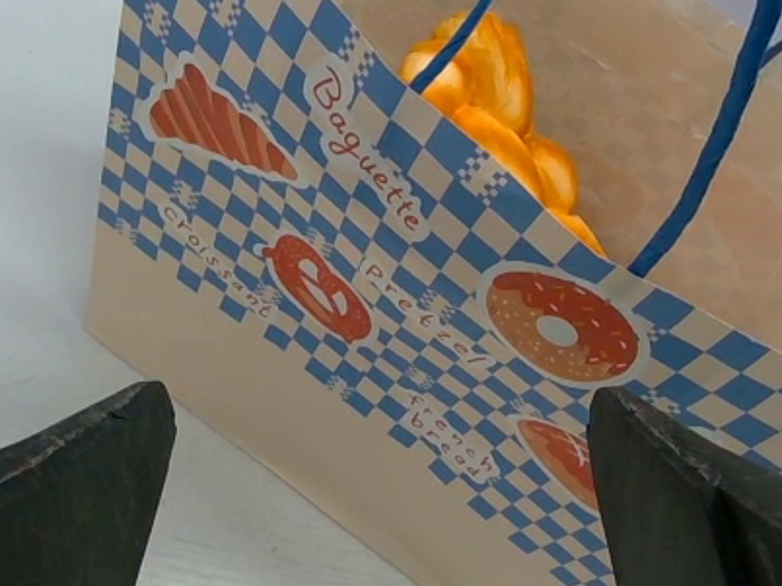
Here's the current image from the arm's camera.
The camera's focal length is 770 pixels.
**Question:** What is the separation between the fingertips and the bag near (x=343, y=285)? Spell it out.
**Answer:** Thirteen centimetres

